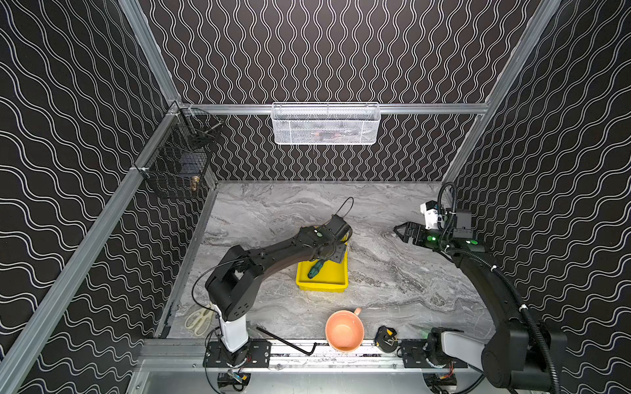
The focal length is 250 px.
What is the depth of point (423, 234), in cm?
74.0
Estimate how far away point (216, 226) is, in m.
1.072
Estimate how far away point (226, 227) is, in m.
1.086
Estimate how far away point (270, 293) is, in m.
0.886
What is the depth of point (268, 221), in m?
1.083
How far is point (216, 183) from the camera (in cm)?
125.5
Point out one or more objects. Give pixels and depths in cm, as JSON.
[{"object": "pink ceramic mug", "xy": [344, 329], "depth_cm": 80.2}, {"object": "aluminium front rail", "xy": [484, 357], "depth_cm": 46.7}, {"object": "black allen key", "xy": [309, 353], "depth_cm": 76.3}]
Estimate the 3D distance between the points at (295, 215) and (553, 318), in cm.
90.5
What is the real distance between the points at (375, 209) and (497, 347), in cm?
73.2
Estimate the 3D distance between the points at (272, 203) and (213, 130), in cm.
39.3
